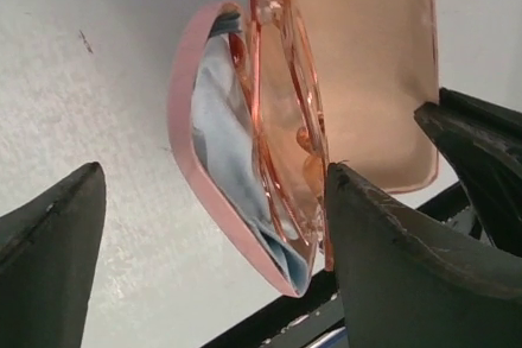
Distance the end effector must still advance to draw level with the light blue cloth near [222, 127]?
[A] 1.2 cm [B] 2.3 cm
B
